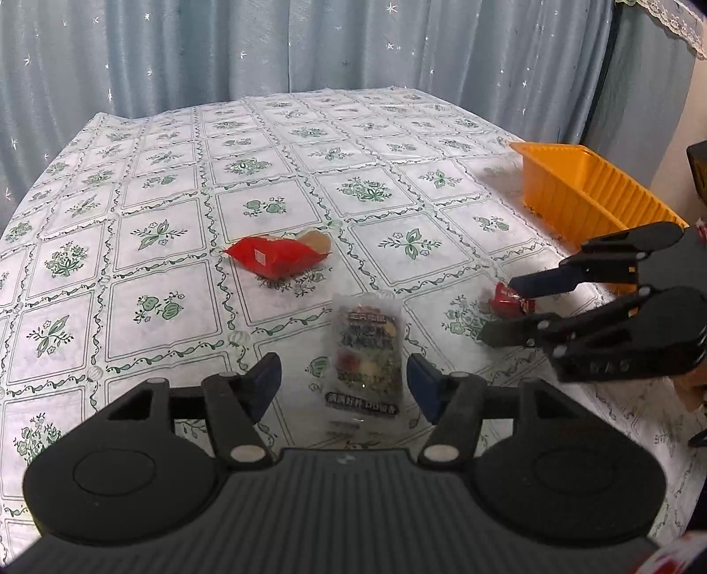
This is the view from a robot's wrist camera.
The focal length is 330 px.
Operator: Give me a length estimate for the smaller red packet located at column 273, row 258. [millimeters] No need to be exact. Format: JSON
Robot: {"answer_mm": 66}
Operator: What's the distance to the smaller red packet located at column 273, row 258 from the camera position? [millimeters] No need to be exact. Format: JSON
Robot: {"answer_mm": 208}
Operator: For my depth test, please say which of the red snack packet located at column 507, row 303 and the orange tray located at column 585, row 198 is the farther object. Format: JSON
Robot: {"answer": "orange tray"}
